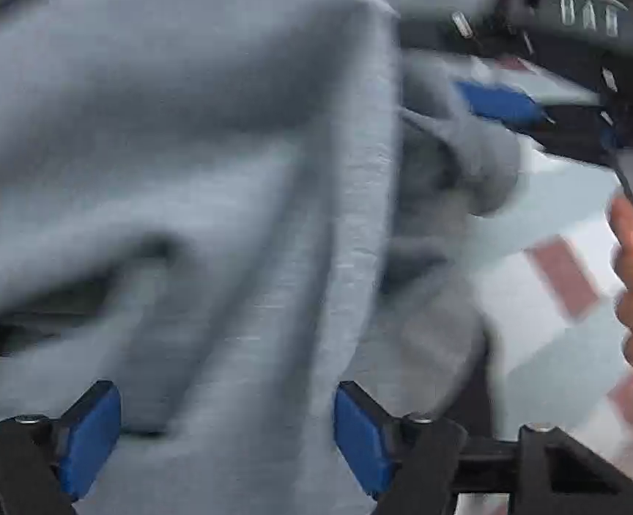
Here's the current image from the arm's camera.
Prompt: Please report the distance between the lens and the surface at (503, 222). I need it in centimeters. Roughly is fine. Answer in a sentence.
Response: The picture puts the surface at (503, 222) at a depth of 41 centimetres.

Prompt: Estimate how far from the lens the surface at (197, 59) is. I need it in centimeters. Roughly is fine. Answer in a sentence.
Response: The distance between the camera and the surface at (197, 59) comes out to 20 centimetres.

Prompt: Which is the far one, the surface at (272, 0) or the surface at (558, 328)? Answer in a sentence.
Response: Ranking the surface at (272, 0) and the surface at (558, 328) by depth, the farther comes out as the surface at (558, 328).

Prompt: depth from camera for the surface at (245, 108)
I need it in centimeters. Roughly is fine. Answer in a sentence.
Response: The distance from the camera to the surface at (245, 108) is 21 centimetres.

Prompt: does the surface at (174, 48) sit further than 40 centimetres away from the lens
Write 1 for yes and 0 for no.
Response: 0

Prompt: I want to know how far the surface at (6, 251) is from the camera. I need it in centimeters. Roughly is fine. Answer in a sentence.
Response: Looking through the camera, the surface at (6, 251) is about 19 centimetres away.

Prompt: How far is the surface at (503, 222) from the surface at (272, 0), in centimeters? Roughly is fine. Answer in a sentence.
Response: The 3D distance between the surface at (503, 222) and the surface at (272, 0) comes to 27 centimetres.

